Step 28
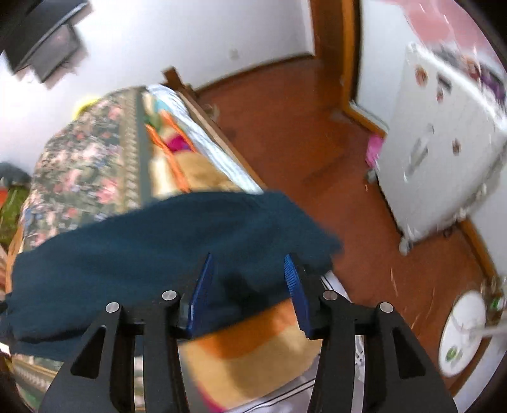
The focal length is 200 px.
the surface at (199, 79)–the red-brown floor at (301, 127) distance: 1.005 m
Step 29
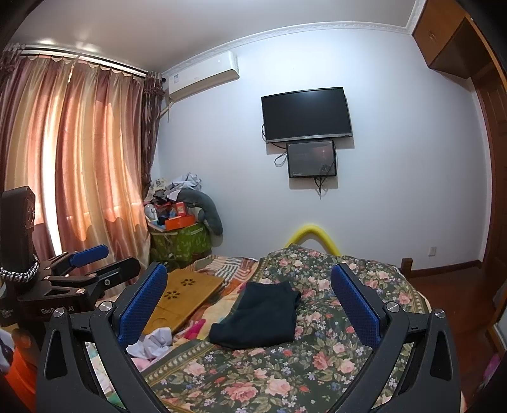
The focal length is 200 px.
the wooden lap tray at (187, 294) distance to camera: 0.811 m
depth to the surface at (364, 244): 1.457 m
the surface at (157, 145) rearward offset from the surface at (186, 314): 1.383 m
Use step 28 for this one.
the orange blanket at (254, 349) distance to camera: 0.127 m
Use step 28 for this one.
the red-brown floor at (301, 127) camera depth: 0.986 m
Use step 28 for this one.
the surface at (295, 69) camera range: 1.405 m
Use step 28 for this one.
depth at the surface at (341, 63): 1.221 m
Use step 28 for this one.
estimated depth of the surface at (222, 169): 0.344 m
